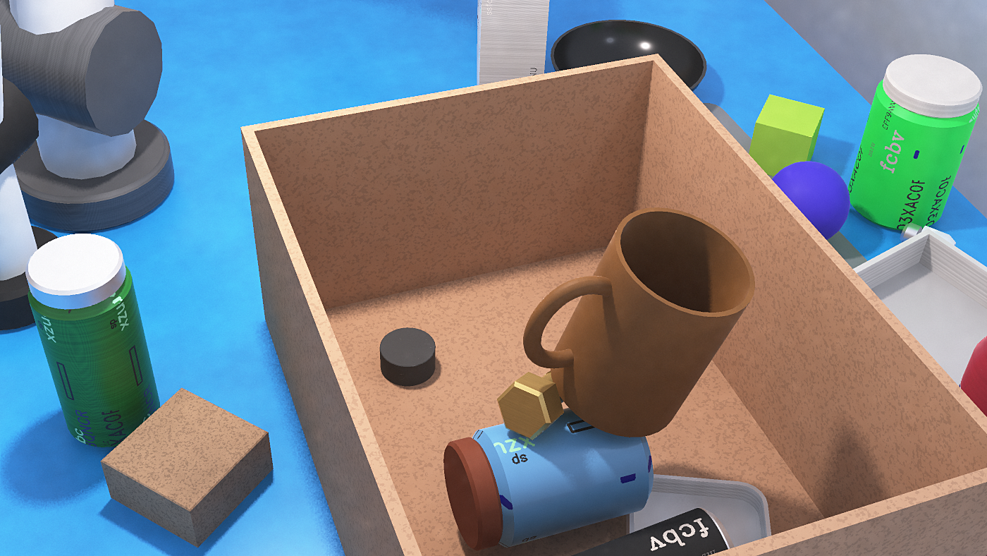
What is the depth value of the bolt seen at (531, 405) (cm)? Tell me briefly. Somewhere near 66.8 cm.
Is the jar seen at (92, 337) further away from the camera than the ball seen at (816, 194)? No
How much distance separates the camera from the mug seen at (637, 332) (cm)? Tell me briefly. Approximately 62.5 cm.
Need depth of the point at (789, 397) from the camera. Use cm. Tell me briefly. Maybe 76.1 cm.
